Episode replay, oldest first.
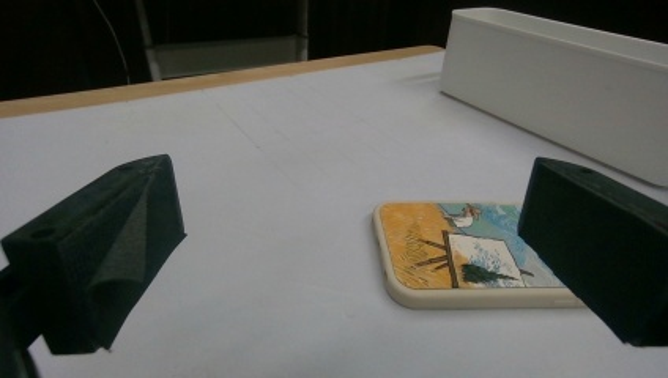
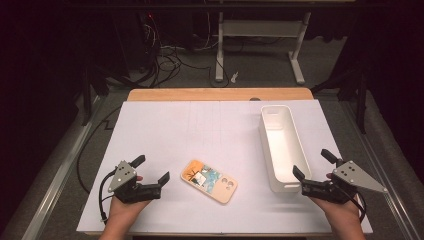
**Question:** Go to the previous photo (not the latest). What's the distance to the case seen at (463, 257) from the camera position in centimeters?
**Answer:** approx. 20.2 centimetres

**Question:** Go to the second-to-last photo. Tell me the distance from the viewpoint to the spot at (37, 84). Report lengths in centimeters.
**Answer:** approx. 139.4 centimetres

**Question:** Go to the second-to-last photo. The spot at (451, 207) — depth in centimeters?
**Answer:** approx. 24.0 centimetres

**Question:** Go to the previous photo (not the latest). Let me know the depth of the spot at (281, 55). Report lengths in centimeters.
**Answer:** approx. 189.7 centimetres

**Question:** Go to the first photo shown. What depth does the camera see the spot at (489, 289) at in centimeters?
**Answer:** approx. 18.5 centimetres

